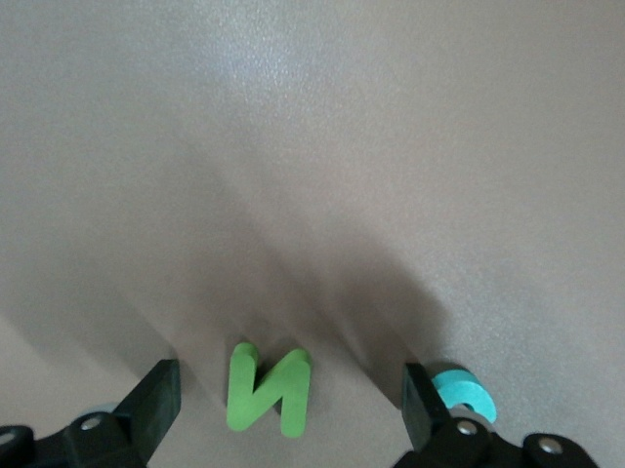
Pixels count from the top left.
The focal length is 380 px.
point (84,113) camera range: 5.3 in
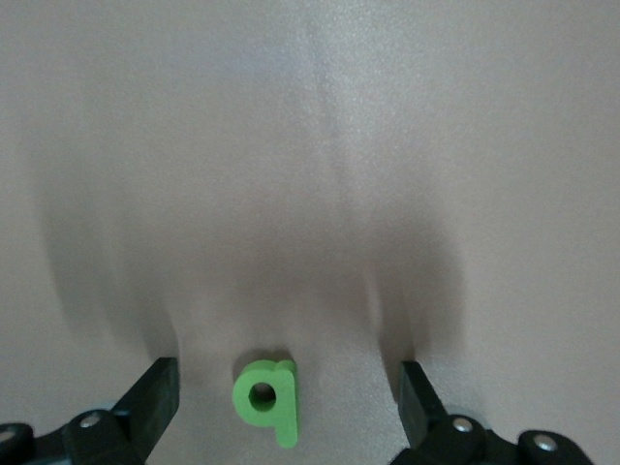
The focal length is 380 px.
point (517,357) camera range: 5.7 in
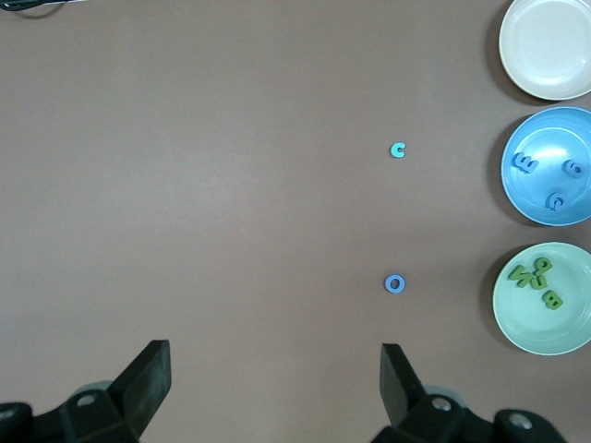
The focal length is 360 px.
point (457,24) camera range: 23.9 in
